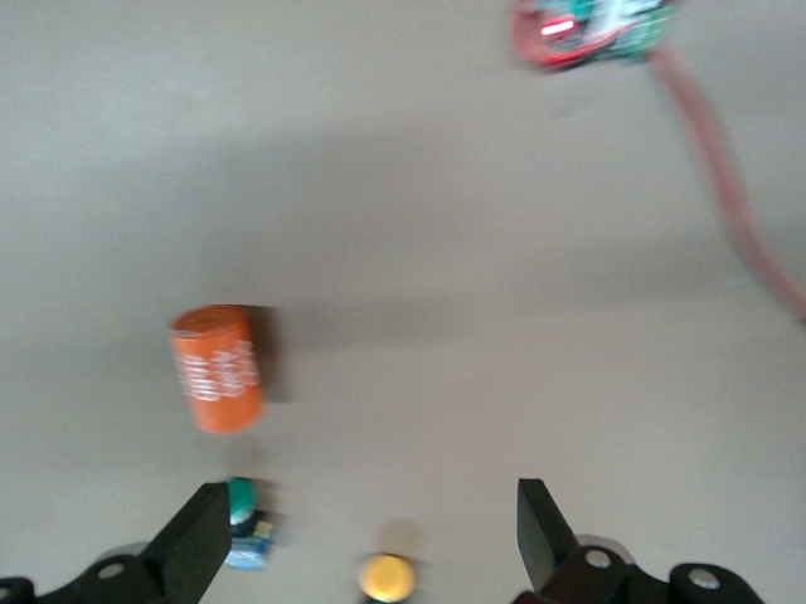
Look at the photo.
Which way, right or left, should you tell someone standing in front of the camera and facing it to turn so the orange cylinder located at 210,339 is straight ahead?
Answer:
right
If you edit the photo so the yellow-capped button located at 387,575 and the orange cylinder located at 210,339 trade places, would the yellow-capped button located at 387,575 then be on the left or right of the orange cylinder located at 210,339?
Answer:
left
